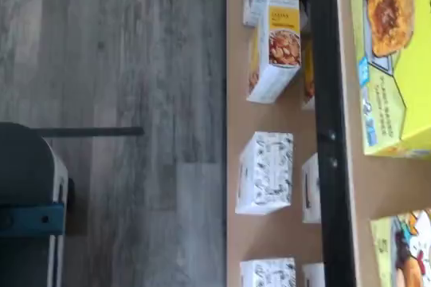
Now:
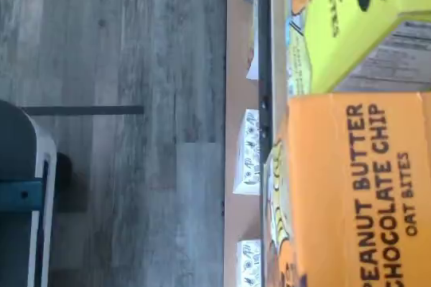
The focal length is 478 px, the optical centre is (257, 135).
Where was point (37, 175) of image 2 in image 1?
[54, 200]
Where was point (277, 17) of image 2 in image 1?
[349, 56]
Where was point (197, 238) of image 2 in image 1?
[197, 260]
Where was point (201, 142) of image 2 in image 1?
[201, 163]
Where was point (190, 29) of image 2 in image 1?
[188, 52]
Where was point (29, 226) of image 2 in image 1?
[47, 250]
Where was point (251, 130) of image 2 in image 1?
[260, 152]
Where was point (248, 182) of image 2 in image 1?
[258, 202]
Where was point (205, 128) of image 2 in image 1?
[205, 150]
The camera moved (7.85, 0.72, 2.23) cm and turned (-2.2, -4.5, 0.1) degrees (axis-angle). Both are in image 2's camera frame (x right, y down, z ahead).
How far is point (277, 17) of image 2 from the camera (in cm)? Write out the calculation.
Same point in image 1: (349, 56)
Lens distortion: small
With the camera's turn undone = (349, 56) rotated by (2.2, 4.5, -0.1) degrees = (389, 35)
Shift in x = 389 - 277 = 112 px
Pixels from centre = 389 - 257 = 132 px
Depth = (focal length * move right - pixels from centre * move ahead) / shift = (478 * 7.85 - 132 * 2.23) / 112 = (3752.3 - 294.36) / 112 = 3457.94 / 112 = 30.9 cm
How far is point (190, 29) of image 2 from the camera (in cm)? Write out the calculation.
Same point in image 1: (188, 52)
Lens distortion: small
With the camera's turn undone = (188, 52) rotated by (2.2, 4.5, -0.1) degrees = (225, 34)
Shift in x = 225 - 190 = 35 px
Pixels from centre = 225 - 257 = -32 px
Depth = (focal length * move right - pixels from centre * move ahead) / shift = (478 * 7.85 - (-32) * 2.23) / 35 = (3752.3 - (-71.36)) / 35 = 3823.66 / 35 = 109.2 cm
